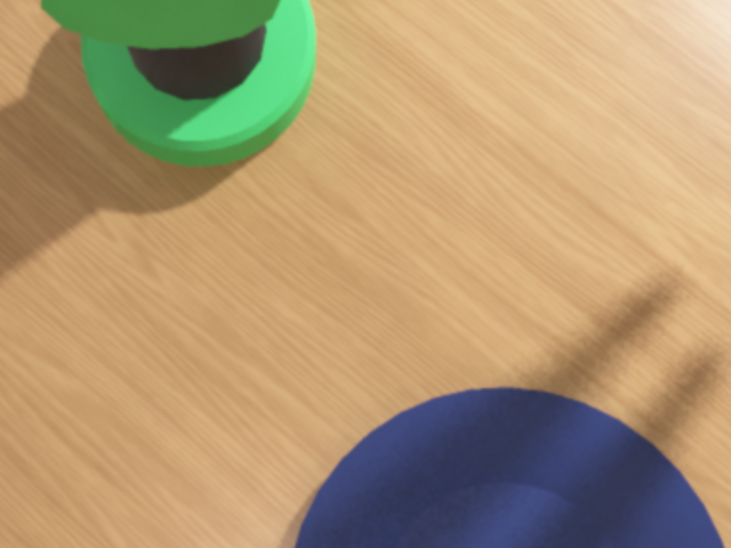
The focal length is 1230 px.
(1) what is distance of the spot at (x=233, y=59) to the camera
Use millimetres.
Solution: 574
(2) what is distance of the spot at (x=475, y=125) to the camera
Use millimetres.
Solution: 646
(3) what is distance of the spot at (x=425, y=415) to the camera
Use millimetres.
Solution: 600
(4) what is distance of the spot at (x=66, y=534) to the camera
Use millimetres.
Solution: 595
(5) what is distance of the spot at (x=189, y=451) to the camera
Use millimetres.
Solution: 606
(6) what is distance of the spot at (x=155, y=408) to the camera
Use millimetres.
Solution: 610
